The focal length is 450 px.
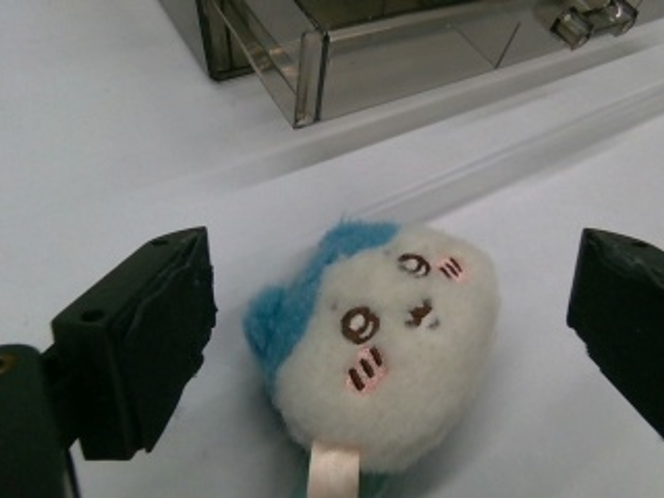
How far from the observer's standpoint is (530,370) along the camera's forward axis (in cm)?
12.8

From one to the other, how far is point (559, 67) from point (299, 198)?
0.156m

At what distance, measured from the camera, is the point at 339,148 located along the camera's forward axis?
171mm

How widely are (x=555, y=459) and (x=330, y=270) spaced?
0.079 meters

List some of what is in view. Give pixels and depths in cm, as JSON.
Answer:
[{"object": "small plush toy", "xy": [386, 347], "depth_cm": 9.4}]

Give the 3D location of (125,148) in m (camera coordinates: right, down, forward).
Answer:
(-0.072, -0.035, 0.163)

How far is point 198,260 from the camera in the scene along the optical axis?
0.092 meters

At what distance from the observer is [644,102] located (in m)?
0.207

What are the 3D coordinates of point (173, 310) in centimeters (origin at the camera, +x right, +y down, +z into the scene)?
(-2.8, 1.1, 8.1)

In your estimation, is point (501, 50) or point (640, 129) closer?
point (501, 50)

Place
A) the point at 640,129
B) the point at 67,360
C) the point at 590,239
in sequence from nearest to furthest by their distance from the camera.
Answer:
the point at 67,360 → the point at 590,239 → the point at 640,129

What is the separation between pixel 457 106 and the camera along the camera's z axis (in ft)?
0.630

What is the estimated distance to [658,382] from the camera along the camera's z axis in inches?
2.76

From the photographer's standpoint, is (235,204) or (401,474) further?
(235,204)

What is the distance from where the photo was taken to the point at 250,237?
0.146 metres

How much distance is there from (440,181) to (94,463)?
0.135 meters

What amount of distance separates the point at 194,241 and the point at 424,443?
0.207 feet

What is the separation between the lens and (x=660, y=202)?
171mm
